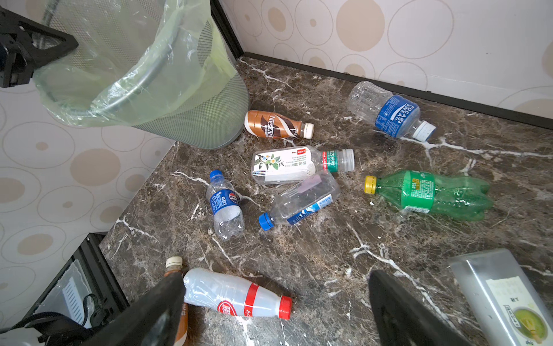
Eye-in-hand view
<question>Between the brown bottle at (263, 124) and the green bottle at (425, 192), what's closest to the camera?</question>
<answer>the green bottle</answer>
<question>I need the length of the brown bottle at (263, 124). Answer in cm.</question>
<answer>approx. 16.1 cm</answer>
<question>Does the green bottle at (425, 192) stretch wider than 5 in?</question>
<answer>no</answer>
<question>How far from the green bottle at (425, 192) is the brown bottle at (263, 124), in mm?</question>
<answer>approx. 323 mm</answer>
